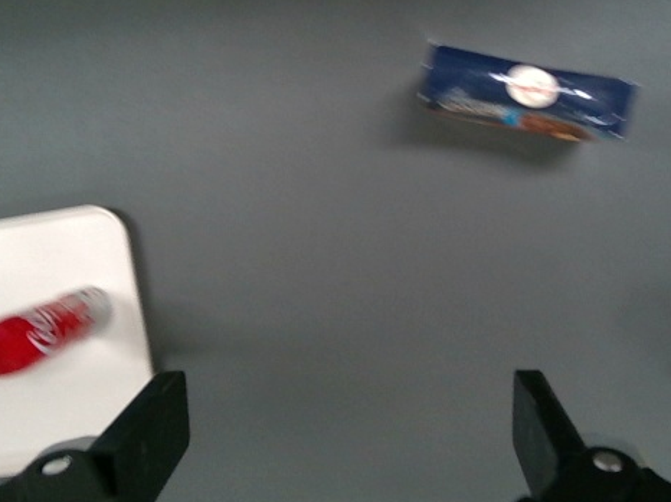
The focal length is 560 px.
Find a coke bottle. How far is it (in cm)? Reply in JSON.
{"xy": [32, 334], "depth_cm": 45.3}
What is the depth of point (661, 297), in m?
0.521
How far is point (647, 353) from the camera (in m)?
0.526
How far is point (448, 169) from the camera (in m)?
0.528
